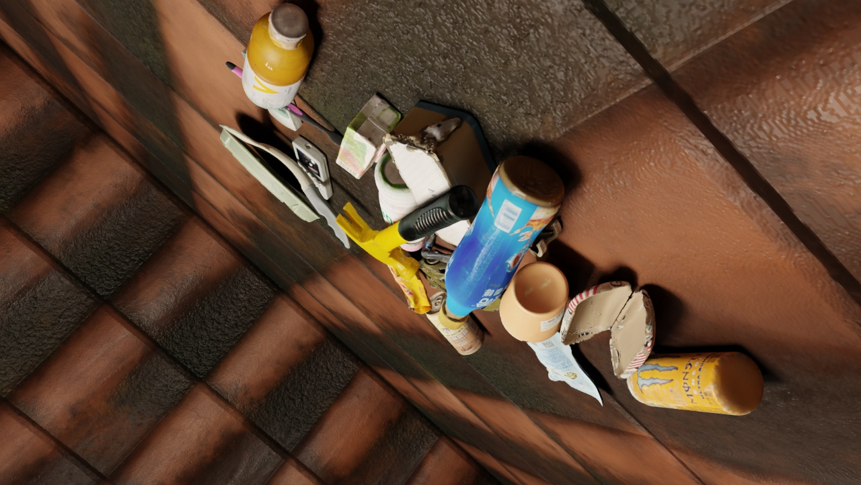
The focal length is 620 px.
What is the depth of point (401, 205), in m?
0.741
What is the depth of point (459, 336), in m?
1.052
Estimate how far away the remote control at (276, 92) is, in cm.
84.2
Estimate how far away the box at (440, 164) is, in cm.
64.7
